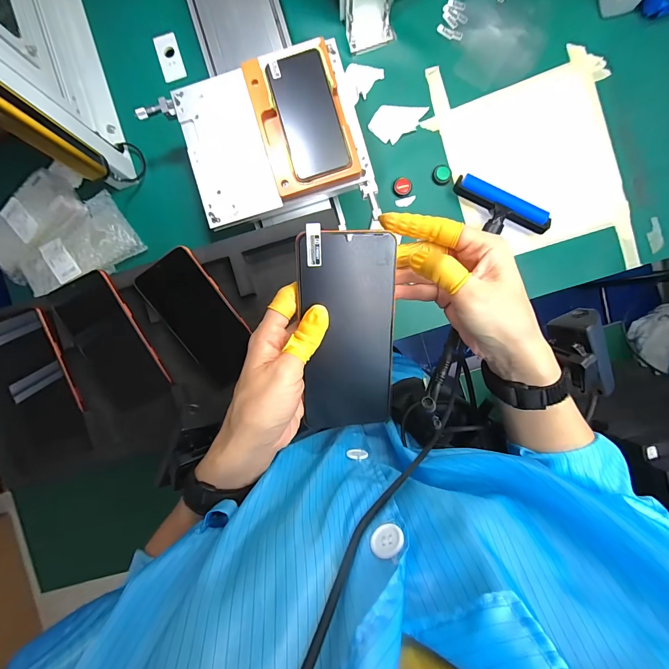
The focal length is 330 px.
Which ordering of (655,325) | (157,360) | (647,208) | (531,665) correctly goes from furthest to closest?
1. (655,325)
2. (647,208)
3. (157,360)
4. (531,665)

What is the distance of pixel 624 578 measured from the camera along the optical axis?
16.8 centimetres

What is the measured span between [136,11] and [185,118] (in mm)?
278

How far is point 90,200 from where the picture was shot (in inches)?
21.26

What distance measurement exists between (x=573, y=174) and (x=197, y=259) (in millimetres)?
615

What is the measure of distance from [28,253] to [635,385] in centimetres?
102.0

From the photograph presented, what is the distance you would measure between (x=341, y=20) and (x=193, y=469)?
2.173 feet

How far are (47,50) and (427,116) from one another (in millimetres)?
569

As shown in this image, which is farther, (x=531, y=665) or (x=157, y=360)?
(x=157, y=360)

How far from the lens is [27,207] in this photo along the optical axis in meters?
0.523

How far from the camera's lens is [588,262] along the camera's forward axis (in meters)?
0.567

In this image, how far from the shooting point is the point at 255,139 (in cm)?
44.3

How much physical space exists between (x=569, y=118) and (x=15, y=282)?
96.8 cm

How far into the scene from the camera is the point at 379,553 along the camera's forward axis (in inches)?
7.28

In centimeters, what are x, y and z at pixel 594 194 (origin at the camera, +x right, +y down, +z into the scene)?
(43.6, -23.4, 55.1)

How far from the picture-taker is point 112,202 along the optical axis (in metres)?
0.549

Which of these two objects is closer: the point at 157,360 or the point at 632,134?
the point at 157,360

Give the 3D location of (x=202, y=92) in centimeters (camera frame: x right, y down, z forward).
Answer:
(-18.0, -32.9, 44.9)

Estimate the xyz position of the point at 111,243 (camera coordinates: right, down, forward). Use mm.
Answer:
(-363, -148, 536)

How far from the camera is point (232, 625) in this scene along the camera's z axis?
15.6 centimetres

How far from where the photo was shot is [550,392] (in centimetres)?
25.1

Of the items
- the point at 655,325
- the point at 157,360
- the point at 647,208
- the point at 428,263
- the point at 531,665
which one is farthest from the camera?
the point at 655,325

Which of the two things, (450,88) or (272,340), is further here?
(450,88)
